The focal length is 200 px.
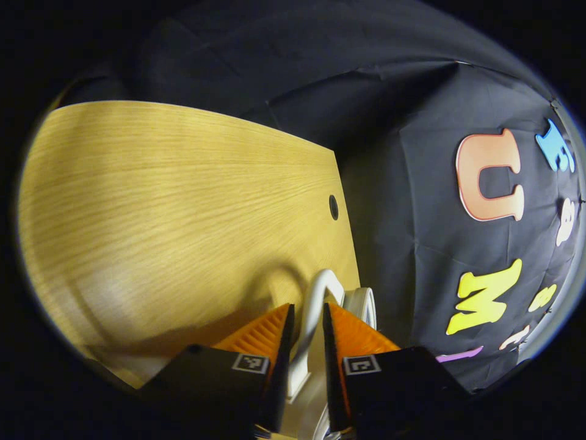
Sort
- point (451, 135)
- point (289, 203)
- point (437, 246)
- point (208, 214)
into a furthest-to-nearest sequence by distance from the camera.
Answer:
1. point (437, 246)
2. point (451, 135)
3. point (289, 203)
4. point (208, 214)

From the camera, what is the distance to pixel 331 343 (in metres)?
0.08

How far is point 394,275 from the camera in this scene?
483mm

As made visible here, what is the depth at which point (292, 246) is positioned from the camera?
21.2 centimetres

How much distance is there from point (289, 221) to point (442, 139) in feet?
1.45

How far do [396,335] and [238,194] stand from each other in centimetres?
78.7

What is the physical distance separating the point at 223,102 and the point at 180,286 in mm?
535

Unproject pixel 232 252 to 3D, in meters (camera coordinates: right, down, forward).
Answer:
(-0.044, 0.026, 0.132)

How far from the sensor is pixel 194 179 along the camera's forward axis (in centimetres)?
11.0

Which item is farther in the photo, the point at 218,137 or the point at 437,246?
the point at 437,246

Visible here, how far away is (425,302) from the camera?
0.46 meters

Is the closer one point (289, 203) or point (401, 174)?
point (289, 203)

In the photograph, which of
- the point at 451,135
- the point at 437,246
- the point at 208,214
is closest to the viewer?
the point at 208,214

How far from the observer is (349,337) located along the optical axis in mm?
85

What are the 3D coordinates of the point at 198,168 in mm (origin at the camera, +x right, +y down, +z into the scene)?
(-63, -38, 113)

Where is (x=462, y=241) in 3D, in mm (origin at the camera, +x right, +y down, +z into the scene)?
(453, 64, 372)

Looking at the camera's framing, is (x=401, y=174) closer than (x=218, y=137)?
No

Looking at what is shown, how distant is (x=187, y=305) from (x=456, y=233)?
569 millimetres

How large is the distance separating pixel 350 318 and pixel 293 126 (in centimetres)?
51.9

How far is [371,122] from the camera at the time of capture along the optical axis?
0.40 m

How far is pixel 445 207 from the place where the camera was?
376mm

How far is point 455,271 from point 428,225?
7.76 inches

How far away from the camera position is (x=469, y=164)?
314mm
